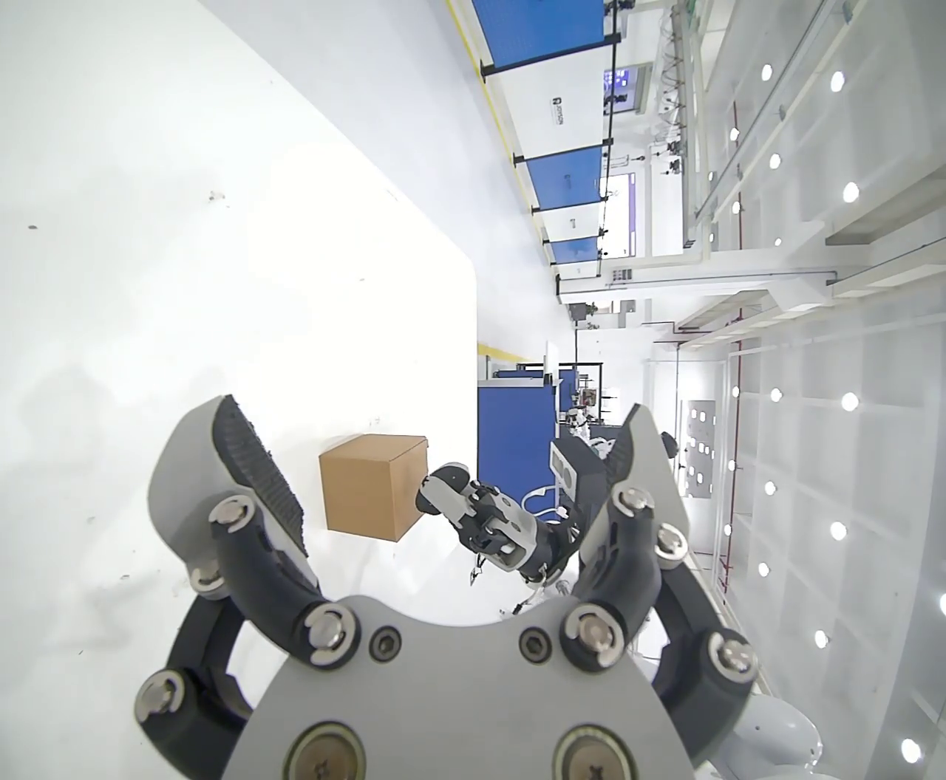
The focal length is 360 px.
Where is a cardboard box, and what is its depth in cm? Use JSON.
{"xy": [372, 475], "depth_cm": 32.0}
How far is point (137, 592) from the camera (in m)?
0.19
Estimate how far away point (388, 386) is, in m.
0.46
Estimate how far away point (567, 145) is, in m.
3.82
